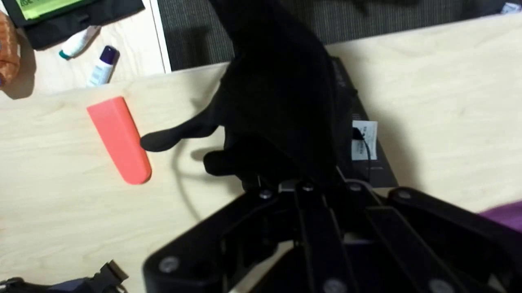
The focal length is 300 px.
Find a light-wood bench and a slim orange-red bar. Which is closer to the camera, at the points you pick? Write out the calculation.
Light-wood bench: at (53, 211), depth ≈ 40.6 cm
Slim orange-red bar: at (120, 140), depth ≈ 35.4 cm
Depths: 35.4 < 40.6
Closer: slim orange-red bar
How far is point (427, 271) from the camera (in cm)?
7.4
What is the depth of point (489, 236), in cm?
9.6
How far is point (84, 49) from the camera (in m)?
0.413
